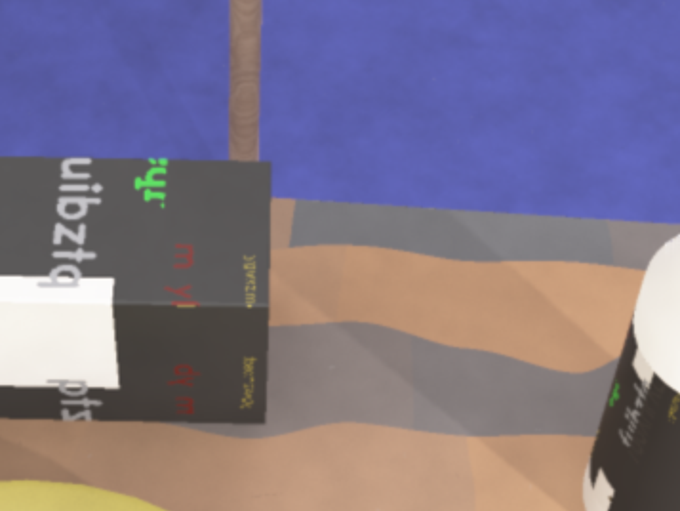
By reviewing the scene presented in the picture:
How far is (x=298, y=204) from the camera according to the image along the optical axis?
729 mm

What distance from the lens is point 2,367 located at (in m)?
0.630

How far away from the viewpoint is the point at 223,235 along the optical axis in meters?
0.621

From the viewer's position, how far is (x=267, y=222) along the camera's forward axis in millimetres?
626

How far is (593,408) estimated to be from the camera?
0.674 metres

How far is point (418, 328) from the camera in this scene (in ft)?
2.273

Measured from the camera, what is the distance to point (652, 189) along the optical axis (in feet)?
6.027

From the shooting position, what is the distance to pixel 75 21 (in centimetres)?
195.0

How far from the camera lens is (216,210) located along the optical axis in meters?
0.628
